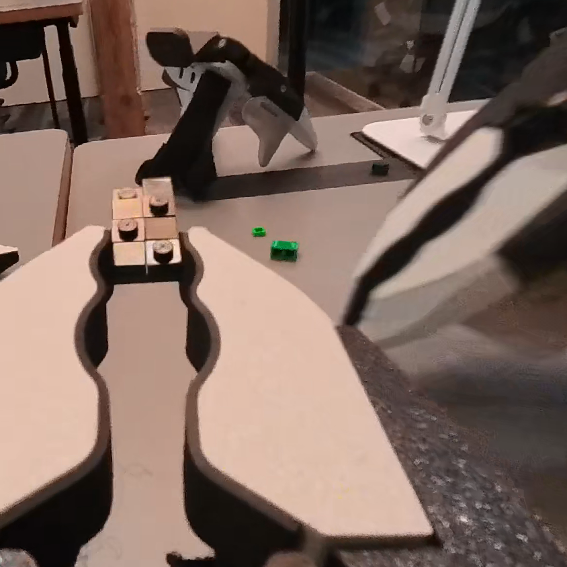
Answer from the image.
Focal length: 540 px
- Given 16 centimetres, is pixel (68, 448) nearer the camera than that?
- Yes.
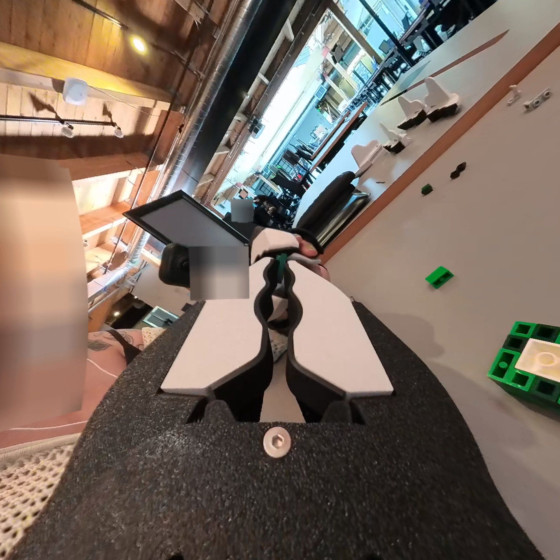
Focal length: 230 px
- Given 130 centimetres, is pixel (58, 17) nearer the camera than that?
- No.
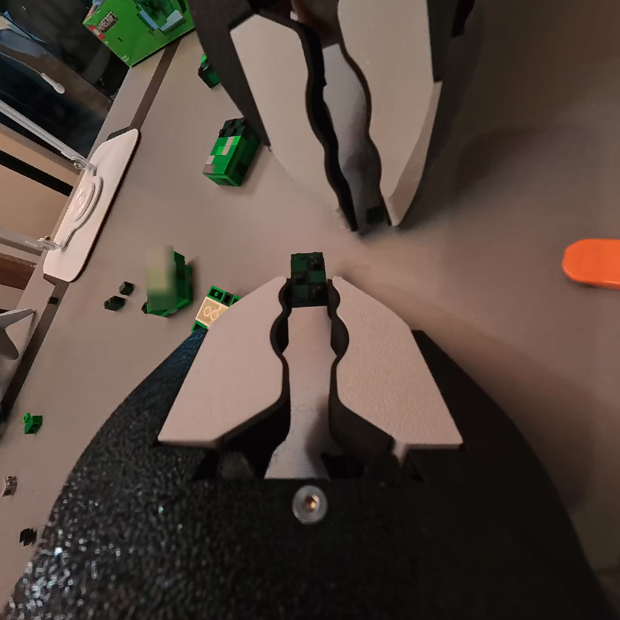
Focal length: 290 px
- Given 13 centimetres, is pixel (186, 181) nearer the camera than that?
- No.
